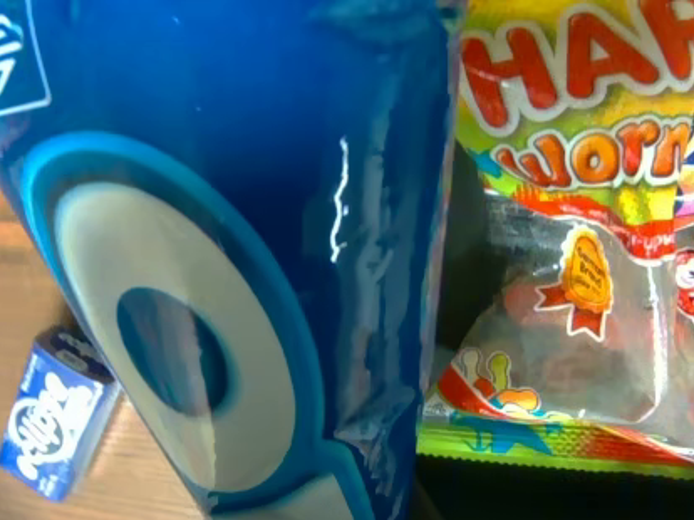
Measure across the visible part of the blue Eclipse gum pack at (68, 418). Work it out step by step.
Physical size ≈ 3.9 cm
Opposite edges: (17, 398), (103, 432)
Apparent size = sqrt((103 - 17)^2 + (432 - 398)^2) = 92 px
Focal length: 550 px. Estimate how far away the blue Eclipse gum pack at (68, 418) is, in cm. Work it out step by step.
Depth = focal length * physical size / apparent size = 550 * 3.9 / 92 = 23.3 cm
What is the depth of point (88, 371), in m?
0.227
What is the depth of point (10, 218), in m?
0.238
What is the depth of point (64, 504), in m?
0.280
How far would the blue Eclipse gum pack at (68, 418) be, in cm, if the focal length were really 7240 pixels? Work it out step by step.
Depth = focal length * physical size / apparent size = 7240 * 3.9 / 92 = 306.9 cm
